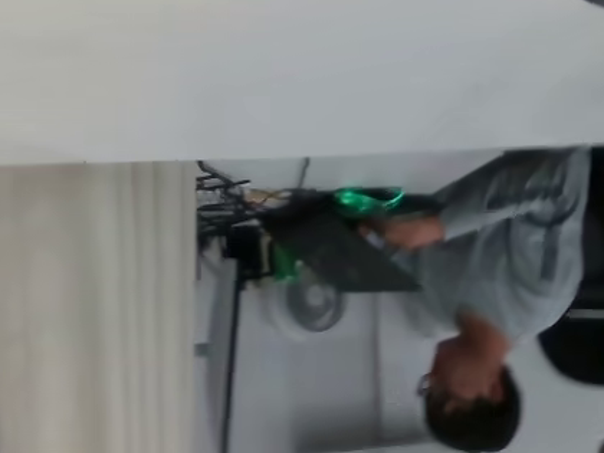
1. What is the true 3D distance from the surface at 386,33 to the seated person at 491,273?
Approx. 174.1 cm.
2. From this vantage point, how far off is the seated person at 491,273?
Approx. 209.7 cm.
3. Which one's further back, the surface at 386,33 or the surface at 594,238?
The surface at 594,238.
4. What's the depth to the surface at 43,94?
Approx. 51.3 cm.
